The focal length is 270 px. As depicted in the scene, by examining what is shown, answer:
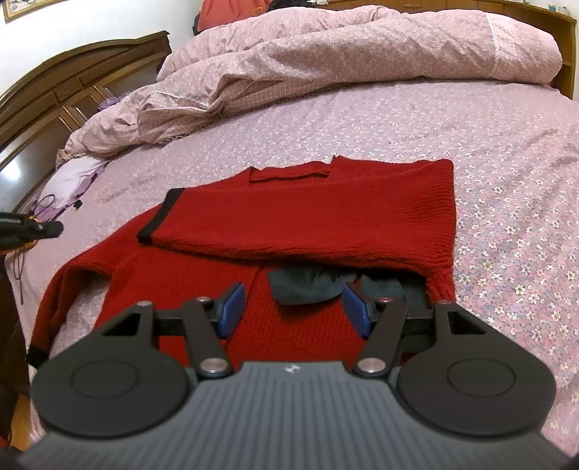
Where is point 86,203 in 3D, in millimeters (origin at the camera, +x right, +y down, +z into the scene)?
(-602, -60, 614)

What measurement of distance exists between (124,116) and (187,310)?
3.300 feet

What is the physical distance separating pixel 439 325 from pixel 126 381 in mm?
87

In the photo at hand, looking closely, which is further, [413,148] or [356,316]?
[413,148]

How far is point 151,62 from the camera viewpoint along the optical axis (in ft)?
4.99

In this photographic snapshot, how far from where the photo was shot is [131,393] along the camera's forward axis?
0.04 metres

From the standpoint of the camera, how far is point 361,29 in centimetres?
54.2

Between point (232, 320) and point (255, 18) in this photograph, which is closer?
point (232, 320)

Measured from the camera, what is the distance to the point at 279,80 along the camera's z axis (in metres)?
0.62

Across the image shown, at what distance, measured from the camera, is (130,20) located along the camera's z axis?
1.31 m

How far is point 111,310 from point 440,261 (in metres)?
0.38

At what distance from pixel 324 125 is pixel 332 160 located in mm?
151

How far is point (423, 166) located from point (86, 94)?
169.8cm

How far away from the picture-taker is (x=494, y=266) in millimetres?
201

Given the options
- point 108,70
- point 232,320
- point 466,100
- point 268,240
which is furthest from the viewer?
point 108,70

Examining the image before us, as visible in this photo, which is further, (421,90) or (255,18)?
(255,18)

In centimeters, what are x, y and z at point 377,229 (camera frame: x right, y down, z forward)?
(8.1, 0.5, 25.1)

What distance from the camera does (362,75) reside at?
59.0 cm

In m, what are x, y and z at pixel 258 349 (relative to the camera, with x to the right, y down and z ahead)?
(-0.030, 0.108, 0.212)

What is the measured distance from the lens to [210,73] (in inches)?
27.47

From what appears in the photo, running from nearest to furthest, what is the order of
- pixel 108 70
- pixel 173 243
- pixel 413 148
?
pixel 173 243
pixel 413 148
pixel 108 70

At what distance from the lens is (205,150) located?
1.927ft

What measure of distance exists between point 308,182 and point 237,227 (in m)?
0.12
